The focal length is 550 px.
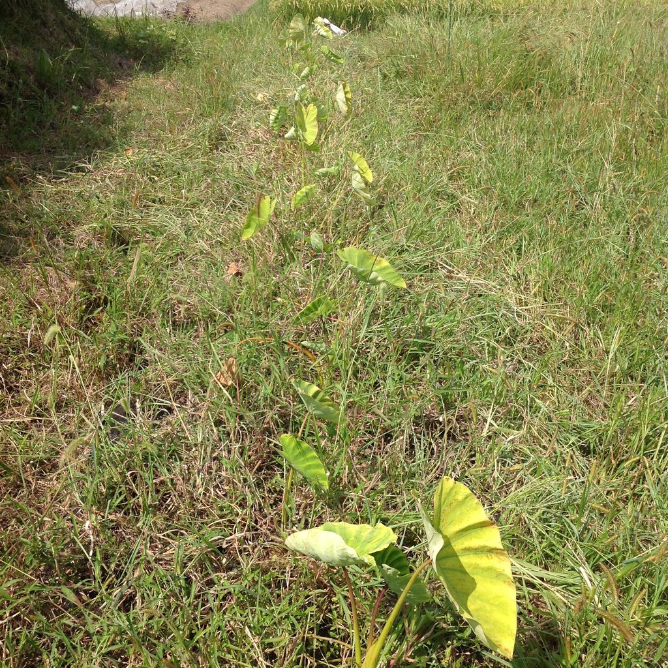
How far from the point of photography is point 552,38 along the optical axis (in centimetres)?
334

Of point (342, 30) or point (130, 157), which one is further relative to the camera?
point (342, 30)

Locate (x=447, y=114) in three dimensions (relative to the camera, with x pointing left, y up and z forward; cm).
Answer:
(-59, 115, 287)

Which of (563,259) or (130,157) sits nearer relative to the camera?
(563,259)

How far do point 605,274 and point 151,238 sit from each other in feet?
5.20

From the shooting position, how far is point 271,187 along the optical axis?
226 centimetres

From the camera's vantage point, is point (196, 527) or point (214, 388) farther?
point (214, 388)

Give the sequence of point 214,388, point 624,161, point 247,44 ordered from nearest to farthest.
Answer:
point 214,388 < point 624,161 < point 247,44

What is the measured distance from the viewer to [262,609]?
1.03 metres

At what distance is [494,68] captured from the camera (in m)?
3.08

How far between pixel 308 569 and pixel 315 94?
2.59m

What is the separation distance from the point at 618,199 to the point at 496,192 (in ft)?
1.49

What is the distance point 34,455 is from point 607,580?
125cm

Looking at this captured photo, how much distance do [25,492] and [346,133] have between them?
2070 millimetres

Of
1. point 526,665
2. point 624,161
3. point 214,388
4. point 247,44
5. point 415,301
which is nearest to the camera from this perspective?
point 526,665

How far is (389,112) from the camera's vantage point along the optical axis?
2.95 m

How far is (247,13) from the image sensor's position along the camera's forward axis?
552 centimetres

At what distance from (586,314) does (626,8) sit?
3547 mm

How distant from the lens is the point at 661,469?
1287mm

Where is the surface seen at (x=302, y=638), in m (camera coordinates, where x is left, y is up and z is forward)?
(0.06, -0.56, 1.01)

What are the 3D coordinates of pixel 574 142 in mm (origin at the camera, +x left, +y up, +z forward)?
(-1091, 869, 2486)

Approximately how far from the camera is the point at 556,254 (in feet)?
6.35

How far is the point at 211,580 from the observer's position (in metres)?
1.11
